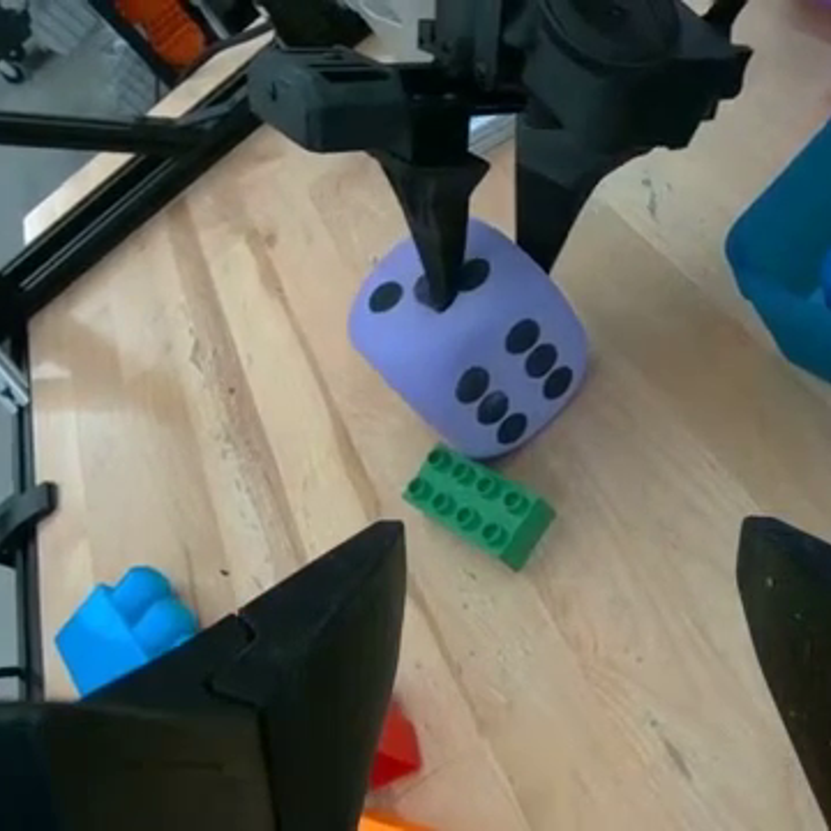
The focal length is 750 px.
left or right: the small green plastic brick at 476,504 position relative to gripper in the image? left
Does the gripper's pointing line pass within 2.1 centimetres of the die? no
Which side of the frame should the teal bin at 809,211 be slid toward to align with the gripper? left
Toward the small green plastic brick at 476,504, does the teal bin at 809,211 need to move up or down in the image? down
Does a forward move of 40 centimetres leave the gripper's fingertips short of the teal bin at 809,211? no
